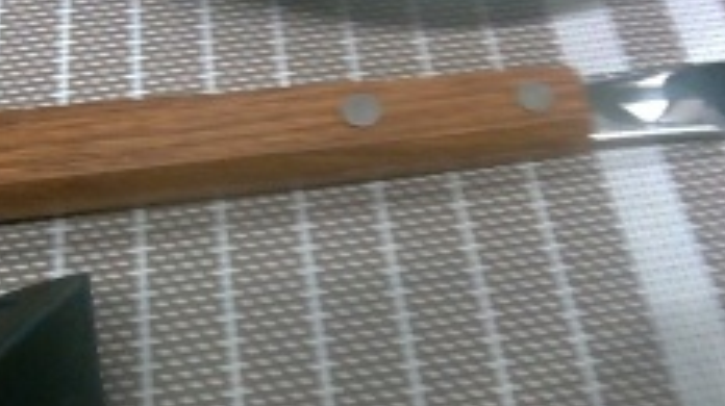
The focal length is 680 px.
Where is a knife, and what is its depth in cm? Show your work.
Pixel: (167, 148)
Edges: (480, 71), (489, 165)
Apparent size = sqrt((489 - 480)**2 + (165 - 71)**2) = 94 px
Physical size ~ 1.5 cm
Distance = focal length * physical size / apparent size = 680 * 1.5 / 94 = 10.9 cm
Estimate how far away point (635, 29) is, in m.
0.125
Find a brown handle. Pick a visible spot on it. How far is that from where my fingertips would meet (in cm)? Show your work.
Where the fingertips would meet: at (420, 326), depth ~ 11.4 cm
Brown handle: at (101, 154), depth ~ 9.8 cm
Ahead = object depth - fingertip depth = 9.8 - 11.4 = -1.6 cm
Right of the fingertips ~ -4.7 cm
Down from the fingertips ~ -2.6 cm
Distance = sqrt(ahead**2 + right**2 + down**2) = sqrt((-1.6)**2 + (-4.7)**2 + (-2.6)**2) = 5.6 cm
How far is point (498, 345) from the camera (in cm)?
10.1
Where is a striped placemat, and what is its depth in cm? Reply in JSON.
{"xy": [429, 357], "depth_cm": 10.1}
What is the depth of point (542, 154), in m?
0.108
